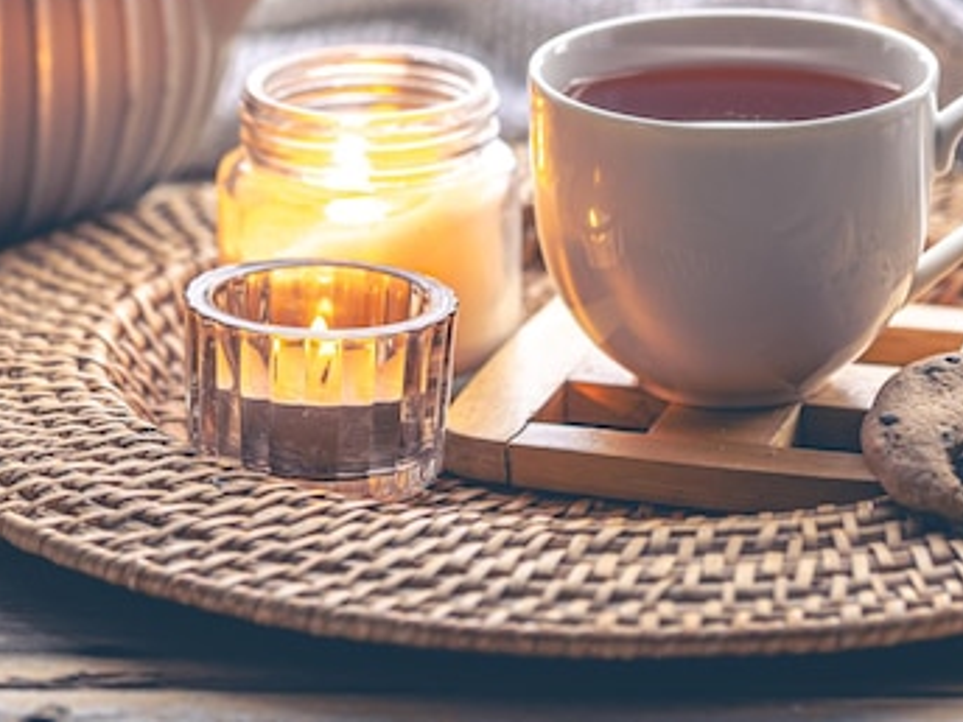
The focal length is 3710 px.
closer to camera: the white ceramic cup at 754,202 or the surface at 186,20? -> the white ceramic cup at 754,202
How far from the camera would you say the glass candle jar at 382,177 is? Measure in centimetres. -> approximately 85.0 centimetres
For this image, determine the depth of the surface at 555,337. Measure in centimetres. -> approximately 84.7 centimetres
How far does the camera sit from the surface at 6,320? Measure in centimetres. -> approximately 85.6 centimetres
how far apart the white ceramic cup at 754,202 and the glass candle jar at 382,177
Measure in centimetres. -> approximately 11.6 centimetres
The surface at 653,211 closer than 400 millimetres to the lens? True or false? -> false
